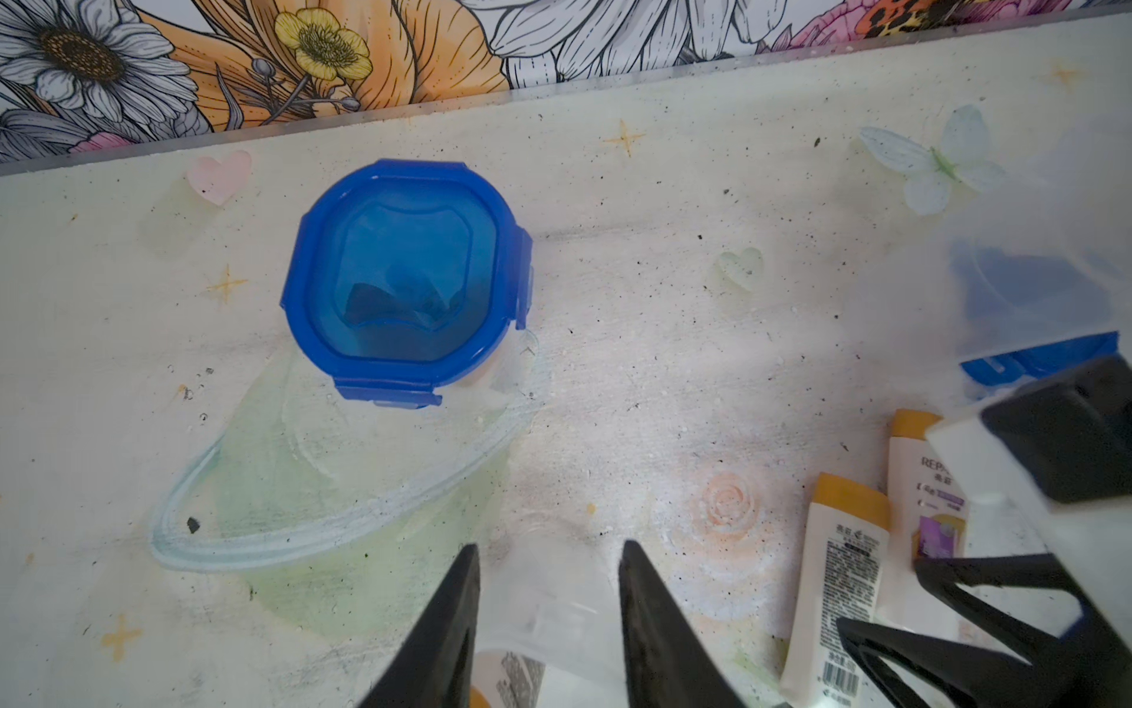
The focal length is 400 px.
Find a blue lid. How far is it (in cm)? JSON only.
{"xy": [398, 259], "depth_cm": 14.4}
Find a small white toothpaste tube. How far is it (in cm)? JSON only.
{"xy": [846, 522], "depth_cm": 22.8}
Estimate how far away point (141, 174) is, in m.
0.327
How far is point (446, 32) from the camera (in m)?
0.311
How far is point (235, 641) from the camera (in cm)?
23.8
